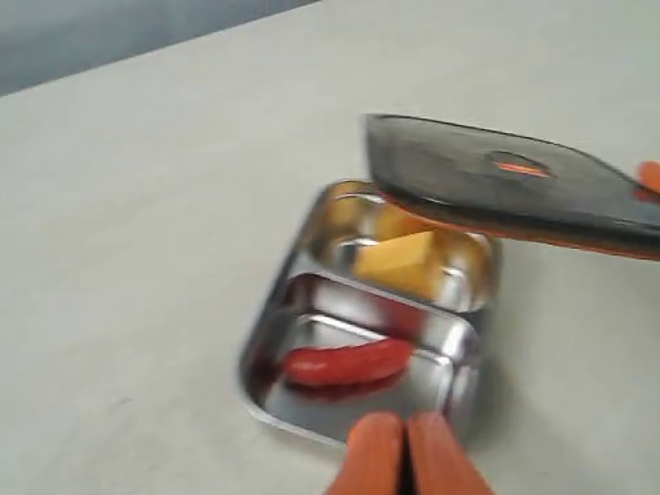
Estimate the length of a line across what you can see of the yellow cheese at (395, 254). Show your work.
Physical size ≈ 6.2 cm
Edge pixels: (367, 246), (439, 268)
Size in the image = √((439 - 367)² + (268 - 246)²) = 75 px
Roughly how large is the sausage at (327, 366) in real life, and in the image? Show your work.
Physical size ≈ 9.2 cm
Edge pixels: (284, 371), (409, 357)
Size in the image = √((409 - 284)² + (371 - 357)²) = 126 px
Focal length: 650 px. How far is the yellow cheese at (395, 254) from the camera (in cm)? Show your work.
Depth = focal length · physical size / size in the image = 650 · 6.2 / 75 = 53.7 cm
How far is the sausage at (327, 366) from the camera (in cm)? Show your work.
Depth = focal length · physical size / size in the image = 650 · 9.2 / 126 = 47.5 cm
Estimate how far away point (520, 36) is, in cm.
78.3
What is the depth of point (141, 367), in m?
0.47
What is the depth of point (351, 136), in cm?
64.5
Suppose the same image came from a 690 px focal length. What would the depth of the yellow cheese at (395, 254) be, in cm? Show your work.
Depth = focal length · physical size / size in the image = 690 · 6.2 / 75 = 57.0 cm
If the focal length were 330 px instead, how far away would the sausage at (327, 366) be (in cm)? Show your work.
Depth = focal length · physical size / size in the image = 330 · 9.2 / 126 = 24.1 cm
